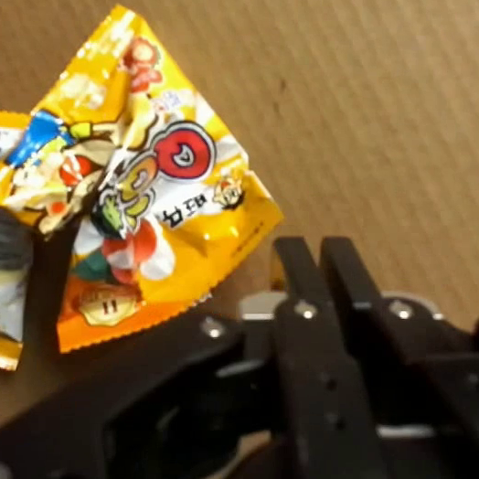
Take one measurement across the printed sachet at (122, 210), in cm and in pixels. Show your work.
Actual size ≈ 8.5 cm
Edge pixels: (39, 102), (195, 304)
Size in pixels = √((195 − 39)² + (304 − 102)²) = 255 px
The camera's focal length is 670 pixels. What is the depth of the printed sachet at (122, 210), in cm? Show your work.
Depth = focal length × actual size ÷ size in pixels = 670 × 8.5 ÷ 255 = 22.3 cm
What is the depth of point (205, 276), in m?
0.222
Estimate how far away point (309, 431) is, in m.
0.088
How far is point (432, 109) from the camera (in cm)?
23.2
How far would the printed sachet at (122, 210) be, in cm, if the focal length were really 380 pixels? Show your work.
Depth = focal length × actual size ÷ size in pixels = 380 × 8.5 ÷ 255 = 12.7 cm
